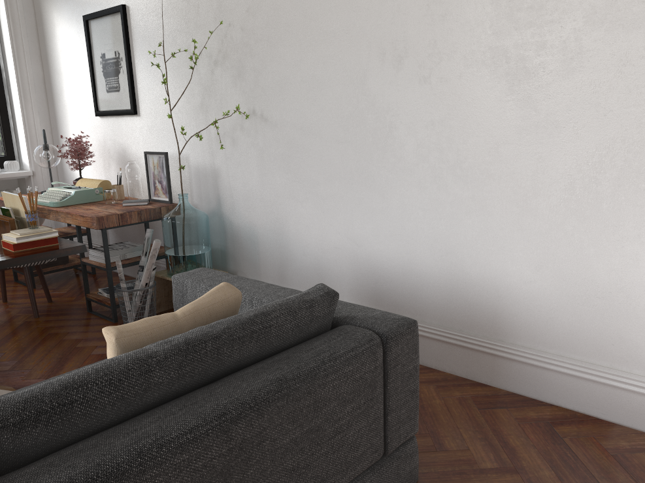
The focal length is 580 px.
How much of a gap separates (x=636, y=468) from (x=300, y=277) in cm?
212

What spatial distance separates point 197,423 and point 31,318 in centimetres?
325

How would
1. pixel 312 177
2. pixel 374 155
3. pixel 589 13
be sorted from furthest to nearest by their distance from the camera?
pixel 312 177 > pixel 374 155 > pixel 589 13

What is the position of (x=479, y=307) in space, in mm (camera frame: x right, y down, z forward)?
(780, 327, 2874)

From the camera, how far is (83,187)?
453cm

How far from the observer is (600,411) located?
2548mm

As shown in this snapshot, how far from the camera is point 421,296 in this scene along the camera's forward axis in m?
3.10

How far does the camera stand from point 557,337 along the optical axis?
2.63 metres

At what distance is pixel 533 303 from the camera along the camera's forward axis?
2.68m

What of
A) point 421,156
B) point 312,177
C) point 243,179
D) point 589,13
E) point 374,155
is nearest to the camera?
point 589,13

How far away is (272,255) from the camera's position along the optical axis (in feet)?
12.6

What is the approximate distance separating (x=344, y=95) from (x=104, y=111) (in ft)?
8.50

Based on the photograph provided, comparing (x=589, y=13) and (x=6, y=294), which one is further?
(x=6, y=294)

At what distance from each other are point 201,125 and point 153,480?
125 inches

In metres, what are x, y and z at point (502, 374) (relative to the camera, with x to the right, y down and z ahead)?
(0.89, 0.66, 2.84)

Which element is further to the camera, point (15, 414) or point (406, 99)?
point (406, 99)

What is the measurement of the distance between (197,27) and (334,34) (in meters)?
1.22

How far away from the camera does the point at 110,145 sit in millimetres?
4988

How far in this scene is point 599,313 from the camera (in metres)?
2.49

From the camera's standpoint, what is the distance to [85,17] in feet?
15.8

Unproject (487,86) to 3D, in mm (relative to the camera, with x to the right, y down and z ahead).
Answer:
(747, -703, 2646)

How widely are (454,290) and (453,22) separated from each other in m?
1.29

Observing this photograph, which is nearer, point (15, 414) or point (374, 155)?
point (15, 414)
